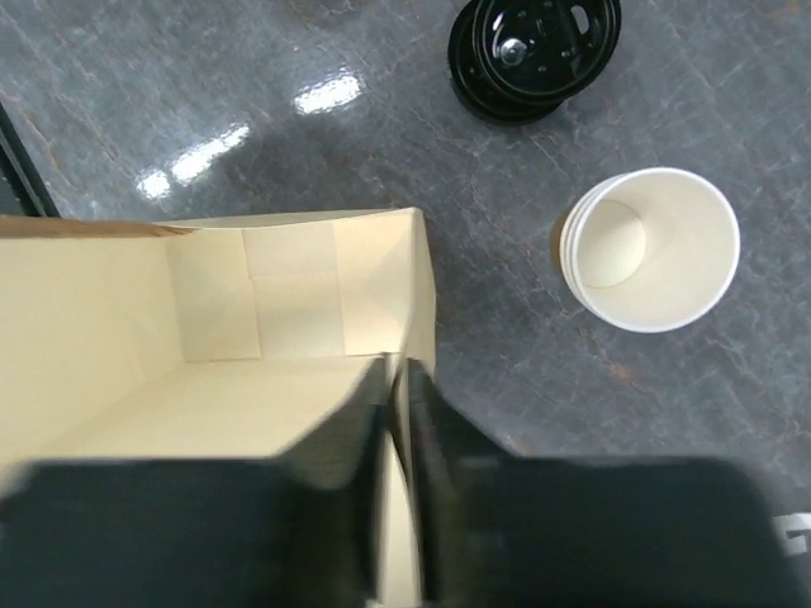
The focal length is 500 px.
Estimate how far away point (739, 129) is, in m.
0.360
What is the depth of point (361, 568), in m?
0.062
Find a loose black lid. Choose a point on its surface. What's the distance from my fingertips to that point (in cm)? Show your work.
Where the fingertips would meet: pixel (396, 374), depth ≈ 14.9 cm
Loose black lid: pixel (534, 48), depth ≈ 32.9 cm
Ahead = object depth − fingertip depth = 32.9 − 14.9 = 18.0 cm
Right of the fingertips ≈ 9.0 cm
Down from the fingertips ≈ -19.2 cm
Straight-line distance = √(ahead² + right² + down²) = √(18.0² + 9.0² + (-19.2)²) = 27.8 cm
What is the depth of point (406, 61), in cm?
36.6
